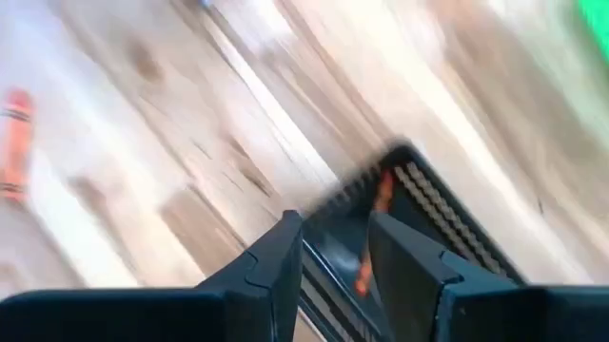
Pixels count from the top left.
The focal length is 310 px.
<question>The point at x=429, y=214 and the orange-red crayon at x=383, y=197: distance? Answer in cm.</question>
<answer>about 3.7 cm</answer>
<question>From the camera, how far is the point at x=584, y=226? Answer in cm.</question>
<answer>about 22.1 cm</answer>
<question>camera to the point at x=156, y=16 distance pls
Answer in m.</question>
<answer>about 0.248 m</answer>
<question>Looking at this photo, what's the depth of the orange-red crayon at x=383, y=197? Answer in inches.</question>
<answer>about 9.2 in</answer>
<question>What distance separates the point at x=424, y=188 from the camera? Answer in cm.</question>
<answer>about 23.1 cm</answer>
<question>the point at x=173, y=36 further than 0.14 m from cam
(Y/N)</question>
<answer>Y</answer>
